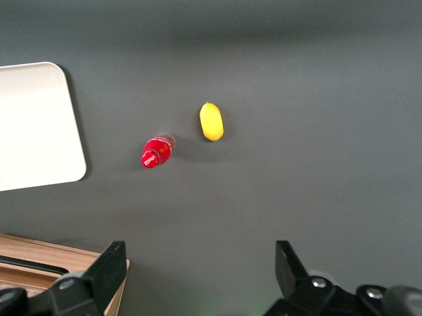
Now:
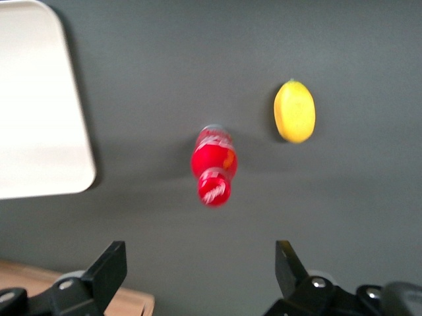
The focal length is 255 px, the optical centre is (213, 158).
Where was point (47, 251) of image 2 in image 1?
[52, 225]
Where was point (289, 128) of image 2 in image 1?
[207, 132]
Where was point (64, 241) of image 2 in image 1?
[65, 218]
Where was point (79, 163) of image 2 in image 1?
[75, 161]
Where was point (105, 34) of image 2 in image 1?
[91, 79]
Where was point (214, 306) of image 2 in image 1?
[174, 263]
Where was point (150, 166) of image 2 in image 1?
[122, 161]
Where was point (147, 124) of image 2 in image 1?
[120, 133]
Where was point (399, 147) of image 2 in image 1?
[286, 141]
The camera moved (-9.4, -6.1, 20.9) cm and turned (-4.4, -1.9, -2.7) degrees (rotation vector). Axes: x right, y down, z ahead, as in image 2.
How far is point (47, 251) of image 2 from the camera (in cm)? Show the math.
Same point in image 1: (52, 225)
Lens distortion: small
Corrected for the turn = (52, 225) rotated by (4.4, 1.9, 2.7) degrees = (64, 196)
Parallax in y = 196 - 251 = -55 px
Pixels from centre = 196 - 158 = 38 px
Depth = (focal length * move down - pixels from centre * move ahead) / parallax = (255 * (-6.1) - 38 * 20.9) / (-55) = (-1555.5 - 794.2) / (-55) = -2349.7 / (-55) = 42.7 cm
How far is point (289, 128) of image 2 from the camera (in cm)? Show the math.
Same point in image 1: (207, 132)
Lens distortion: small
Corrected for the turn = (207, 132) rotated by (4.4, 1.9, 2.7) degrees = (217, 112)
Parallax in x = 217 - 289 = -72 px
Pixels from centre = 217 - 213 = 4 px
Depth = (focal length * move right - pixels from centre * move ahead) / parallax = (255 * (-9.4) - 4 * 20.9) / (-72) = (-2397 - 83.6) / (-72) = -2480.6 / (-72) = 34.5 cm
